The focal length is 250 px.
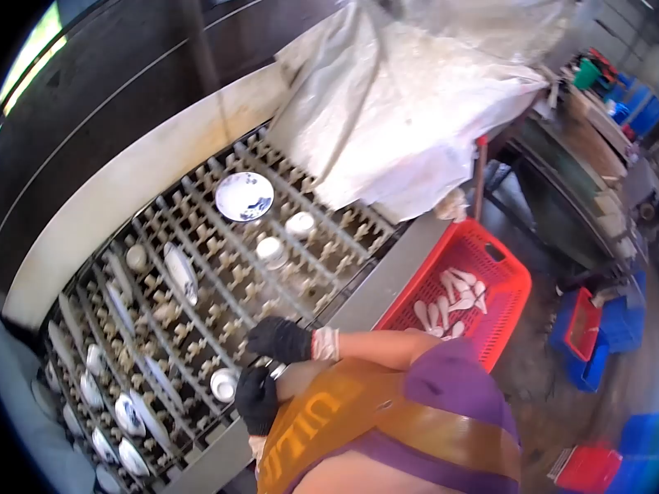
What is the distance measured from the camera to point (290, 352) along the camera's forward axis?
429 millimetres

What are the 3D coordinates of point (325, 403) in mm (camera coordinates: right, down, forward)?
(-10, 193, 271)

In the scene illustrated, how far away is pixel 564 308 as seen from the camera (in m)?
1.326

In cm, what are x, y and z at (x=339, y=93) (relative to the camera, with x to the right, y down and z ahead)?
(1.9, -47.0, 67.5)

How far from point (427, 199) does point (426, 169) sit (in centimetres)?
9.2

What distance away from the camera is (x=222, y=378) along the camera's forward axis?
1.449ft

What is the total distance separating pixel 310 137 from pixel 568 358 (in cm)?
226.1

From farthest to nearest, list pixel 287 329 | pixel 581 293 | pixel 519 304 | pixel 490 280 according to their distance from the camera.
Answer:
pixel 581 293, pixel 490 280, pixel 519 304, pixel 287 329

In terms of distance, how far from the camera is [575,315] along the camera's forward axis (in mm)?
1194

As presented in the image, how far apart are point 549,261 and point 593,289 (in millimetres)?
550

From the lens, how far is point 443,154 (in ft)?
1.541

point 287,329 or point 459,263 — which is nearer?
point 287,329

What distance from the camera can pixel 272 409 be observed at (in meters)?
0.374

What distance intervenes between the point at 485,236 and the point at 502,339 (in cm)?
35.6

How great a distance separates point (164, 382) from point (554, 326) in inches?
89.56

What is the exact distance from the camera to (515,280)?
701 mm

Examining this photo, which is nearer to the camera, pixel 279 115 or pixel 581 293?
pixel 279 115

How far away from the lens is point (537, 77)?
38.2 centimetres

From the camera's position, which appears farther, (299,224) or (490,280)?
(490,280)

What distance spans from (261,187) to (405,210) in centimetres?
39.0

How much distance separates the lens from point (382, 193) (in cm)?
60.0

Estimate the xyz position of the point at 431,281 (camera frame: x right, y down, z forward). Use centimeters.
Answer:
(36.0, 12.3, 84.3)

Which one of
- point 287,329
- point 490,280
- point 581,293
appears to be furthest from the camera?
point 581,293
